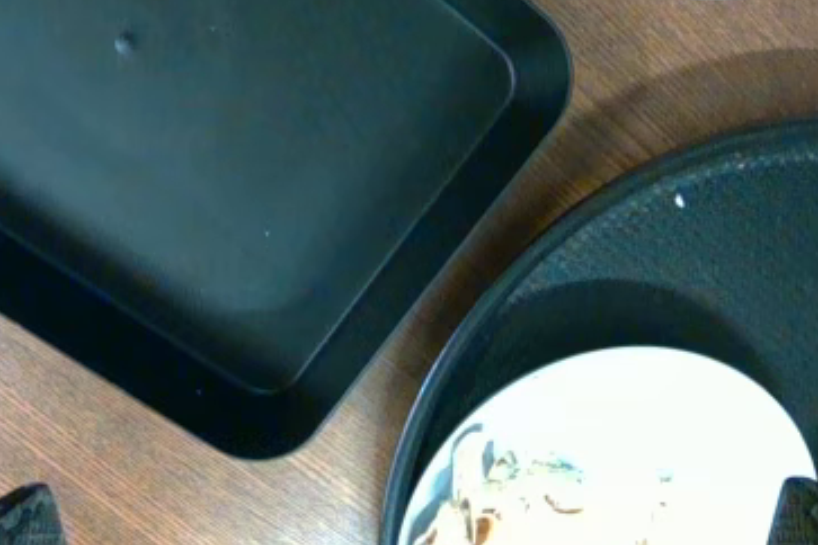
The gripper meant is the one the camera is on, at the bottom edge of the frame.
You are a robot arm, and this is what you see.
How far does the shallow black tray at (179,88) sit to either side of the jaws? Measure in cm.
Looks like 9.0 cm left.
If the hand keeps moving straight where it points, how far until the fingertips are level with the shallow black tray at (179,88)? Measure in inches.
7.9 in from the fingertips.
